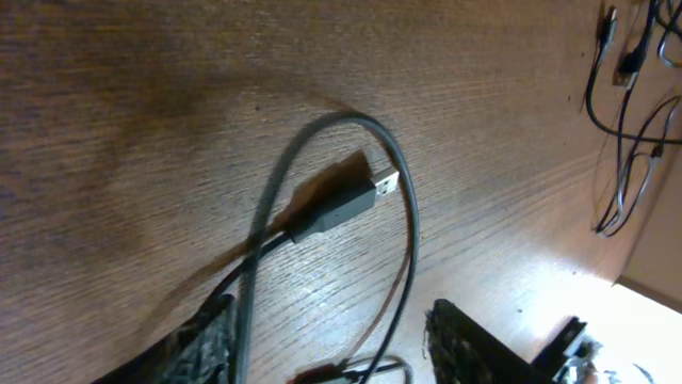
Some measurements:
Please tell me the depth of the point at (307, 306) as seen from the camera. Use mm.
154 millimetres
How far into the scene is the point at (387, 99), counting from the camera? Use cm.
14 centimetres
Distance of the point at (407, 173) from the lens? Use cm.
16 centimetres
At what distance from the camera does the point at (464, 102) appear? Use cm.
17 centimetres
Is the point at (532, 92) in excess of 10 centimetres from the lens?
yes
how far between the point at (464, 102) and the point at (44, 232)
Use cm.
17 centimetres
